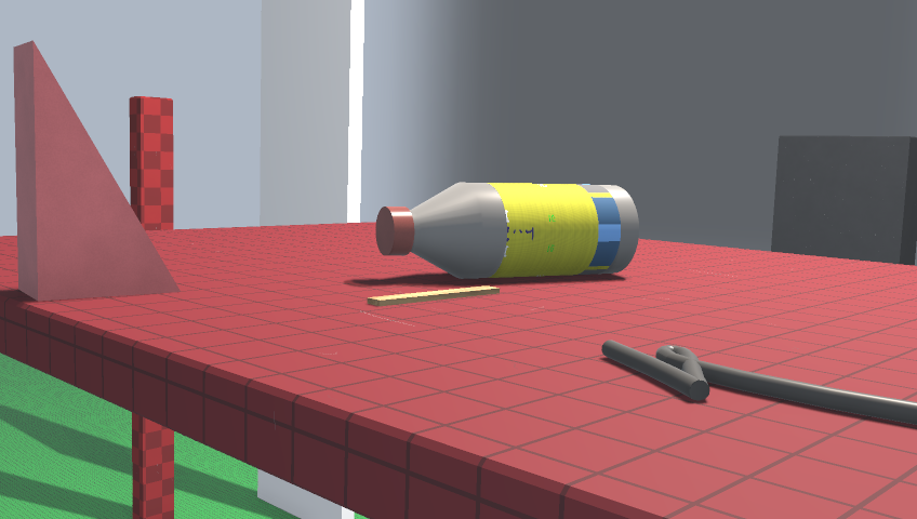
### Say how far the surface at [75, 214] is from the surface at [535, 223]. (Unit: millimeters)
about 264 mm

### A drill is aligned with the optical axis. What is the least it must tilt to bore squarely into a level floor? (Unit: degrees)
about 84°

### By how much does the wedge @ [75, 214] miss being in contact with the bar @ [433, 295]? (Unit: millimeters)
about 103 mm

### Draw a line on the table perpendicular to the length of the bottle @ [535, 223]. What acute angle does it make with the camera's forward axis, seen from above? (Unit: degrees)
about 27°

